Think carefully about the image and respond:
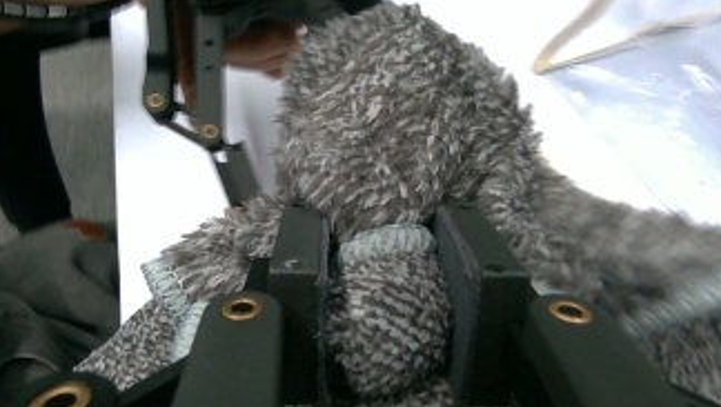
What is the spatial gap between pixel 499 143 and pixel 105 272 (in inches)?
13.19

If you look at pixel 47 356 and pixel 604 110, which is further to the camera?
pixel 604 110

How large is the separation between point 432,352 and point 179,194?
240 mm

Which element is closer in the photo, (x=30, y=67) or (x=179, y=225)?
(x=179, y=225)

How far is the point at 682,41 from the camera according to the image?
0.368 meters

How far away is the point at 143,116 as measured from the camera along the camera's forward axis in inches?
12.81

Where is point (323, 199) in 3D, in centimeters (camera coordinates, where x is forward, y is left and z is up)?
(9.3, 0.7, 0.1)

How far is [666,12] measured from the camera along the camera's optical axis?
0.390 metres

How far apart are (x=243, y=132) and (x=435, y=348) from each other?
0.259 meters

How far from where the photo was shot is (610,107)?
12.91 inches

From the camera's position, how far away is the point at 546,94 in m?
0.336

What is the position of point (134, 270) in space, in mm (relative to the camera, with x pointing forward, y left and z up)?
(257, 124, -37)

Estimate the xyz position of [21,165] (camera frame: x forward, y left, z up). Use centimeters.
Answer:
(44.9, 33.3, 3.7)

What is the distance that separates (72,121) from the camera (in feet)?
4.288

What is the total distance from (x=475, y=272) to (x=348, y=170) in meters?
0.031

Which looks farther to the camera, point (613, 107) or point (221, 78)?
point (613, 107)

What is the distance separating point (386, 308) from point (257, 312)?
0.074ft

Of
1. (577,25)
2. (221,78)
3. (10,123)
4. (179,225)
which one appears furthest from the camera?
(10,123)

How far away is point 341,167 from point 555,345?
0.157 feet

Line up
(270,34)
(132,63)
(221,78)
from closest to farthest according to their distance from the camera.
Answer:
(221,78) < (270,34) < (132,63)

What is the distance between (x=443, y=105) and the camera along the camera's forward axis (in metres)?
0.099

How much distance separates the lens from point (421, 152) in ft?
0.313

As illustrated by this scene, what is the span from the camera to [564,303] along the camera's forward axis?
0.073 metres
